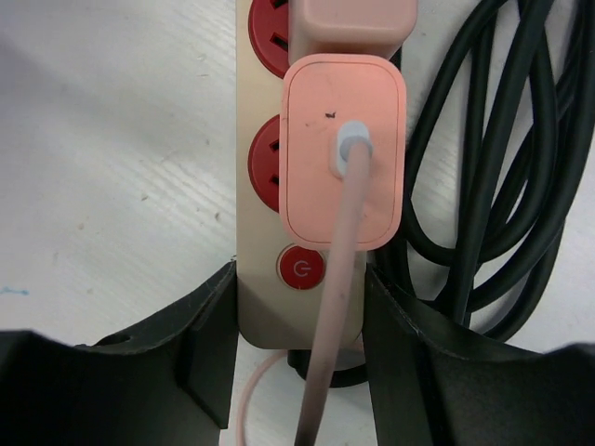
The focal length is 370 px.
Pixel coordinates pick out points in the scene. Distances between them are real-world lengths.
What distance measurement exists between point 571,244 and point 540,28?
86 millimetres

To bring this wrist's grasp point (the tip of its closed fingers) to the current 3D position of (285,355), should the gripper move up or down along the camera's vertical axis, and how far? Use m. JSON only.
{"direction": "down", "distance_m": 0.042}

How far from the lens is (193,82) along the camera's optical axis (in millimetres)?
160

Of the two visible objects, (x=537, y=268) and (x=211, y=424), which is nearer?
(x=211, y=424)

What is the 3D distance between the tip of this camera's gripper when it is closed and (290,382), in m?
0.061

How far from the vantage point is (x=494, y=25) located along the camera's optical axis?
13.6cm

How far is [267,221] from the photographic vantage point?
12.9 cm

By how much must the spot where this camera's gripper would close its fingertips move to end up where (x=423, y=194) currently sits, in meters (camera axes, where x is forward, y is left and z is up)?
(0.005, -0.051, 0.032)

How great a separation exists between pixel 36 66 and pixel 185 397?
0.174 meters

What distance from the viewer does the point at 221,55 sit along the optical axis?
0.515ft

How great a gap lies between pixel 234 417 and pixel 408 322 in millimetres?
131

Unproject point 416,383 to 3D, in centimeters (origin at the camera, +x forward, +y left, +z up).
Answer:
(7.8, -2.4, -3.3)

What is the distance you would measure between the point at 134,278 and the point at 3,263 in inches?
2.87

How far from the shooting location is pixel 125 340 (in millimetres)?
72

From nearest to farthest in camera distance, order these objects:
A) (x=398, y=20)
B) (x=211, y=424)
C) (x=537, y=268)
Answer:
(x=398, y=20), (x=211, y=424), (x=537, y=268)

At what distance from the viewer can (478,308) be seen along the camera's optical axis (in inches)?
5.63

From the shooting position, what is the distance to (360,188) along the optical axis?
0.263ft

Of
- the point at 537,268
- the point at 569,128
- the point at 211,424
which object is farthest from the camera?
the point at 537,268

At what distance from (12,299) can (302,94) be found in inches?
7.75

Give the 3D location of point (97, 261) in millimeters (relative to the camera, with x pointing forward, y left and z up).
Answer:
(178, 102, -16)

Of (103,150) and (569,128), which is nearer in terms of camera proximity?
(569,128)

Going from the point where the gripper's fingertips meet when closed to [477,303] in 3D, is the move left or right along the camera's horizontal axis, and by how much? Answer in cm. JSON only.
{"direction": "right", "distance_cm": 6.8}

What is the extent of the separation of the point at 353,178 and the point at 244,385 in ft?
0.447

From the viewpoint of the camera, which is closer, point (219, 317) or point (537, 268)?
point (219, 317)

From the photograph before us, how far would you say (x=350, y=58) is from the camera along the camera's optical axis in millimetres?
80

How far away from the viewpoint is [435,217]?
155mm

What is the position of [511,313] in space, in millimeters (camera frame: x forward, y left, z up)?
(150, -86, -35)
